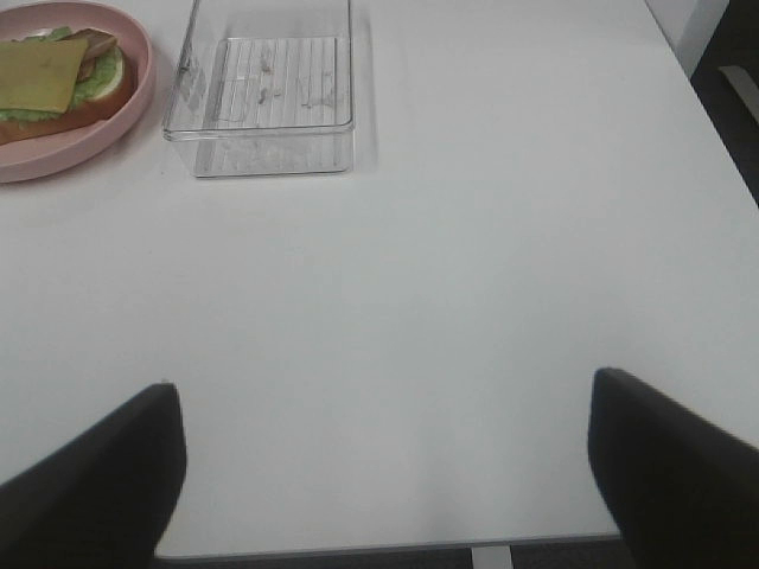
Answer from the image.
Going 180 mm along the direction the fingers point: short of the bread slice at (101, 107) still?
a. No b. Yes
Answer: b.
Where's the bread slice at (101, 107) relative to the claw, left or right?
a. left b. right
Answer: a.
